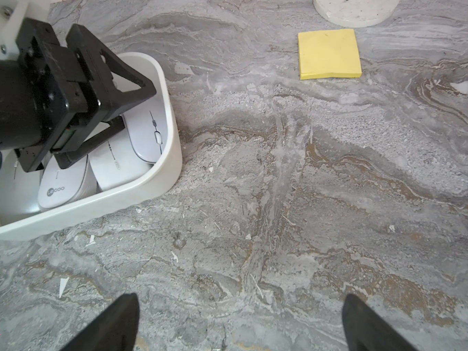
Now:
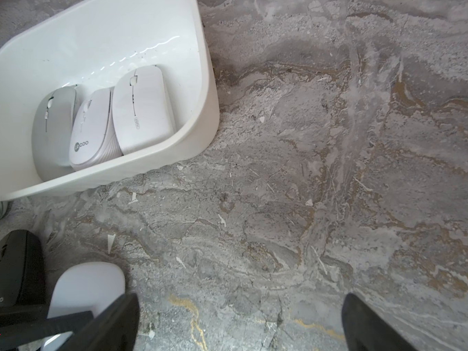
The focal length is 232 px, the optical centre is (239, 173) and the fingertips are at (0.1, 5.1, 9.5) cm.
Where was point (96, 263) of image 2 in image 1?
[44, 309]
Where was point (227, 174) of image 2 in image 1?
[180, 215]
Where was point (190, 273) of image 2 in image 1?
[142, 309]
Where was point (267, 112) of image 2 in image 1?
[215, 163]
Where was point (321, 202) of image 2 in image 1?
[258, 236]
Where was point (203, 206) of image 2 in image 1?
[158, 245]
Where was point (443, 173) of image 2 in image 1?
[344, 210]
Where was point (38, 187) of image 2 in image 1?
[1, 229]
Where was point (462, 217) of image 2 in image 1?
[359, 242]
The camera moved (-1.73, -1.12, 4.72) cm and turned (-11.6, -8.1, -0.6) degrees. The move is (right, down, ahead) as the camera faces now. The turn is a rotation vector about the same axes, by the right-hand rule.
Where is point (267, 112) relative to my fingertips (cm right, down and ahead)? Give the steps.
Match in image 1: (215, 163)
Lens distortion: small
With the camera's turn undone = (215, 163) rotated by (11.6, 8.1, 0.6) degrees = (248, 115)
Parallax in x = 248 - 267 = -19 px
Pixels from centre = 248 - 239 = 9 px
Depth = (focal length * move right - pixels from centre * move ahead) / parallax = (232 * (-1.73) - 9 * 4.72) / (-19) = (-401.36 - 42.48) / (-19) = -443.84 / (-19) = 23.4 cm
Right of the camera ≈ 2.8 cm
Down from the camera ≈ -5.8 cm
From the fingertips = (right, down, depth) - fingertips = (2.8, -5.8, 23.4) - (0.1, 5.1, 9.5) = (2.7, -10.9, 13.9) cm
If I closed now, would that point be between the fingertips? no
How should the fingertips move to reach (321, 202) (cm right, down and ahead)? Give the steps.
Match in image 1: (258, 236)
Lens distortion: small
With the camera's turn undone = (258, 236) rotated by (11.6, 8.1, 0.6) degrees = (290, 189)
Parallax in x = 290 - 321 = -31 px
Pixels from centre = 290 - 239 = 51 px
Depth = (focal length * move right - pixels from centre * move ahead) / parallax = (232 * (-1.73) - 51 * 4.72) / (-31) = (-401.36 - 240.72) / (-31) = -642.08 / (-31) = 20.7 cm
Right of the camera ≈ 7.4 cm
Down from the camera ≈ 2.4 cm
From the fingertips = (right, down, depth) - fingertips = (7.4, 2.4, 20.7) - (0.1, 5.1, 9.5) = (7.3, -2.7, 11.2) cm
If I closed now, would that point be between the fingertips? no
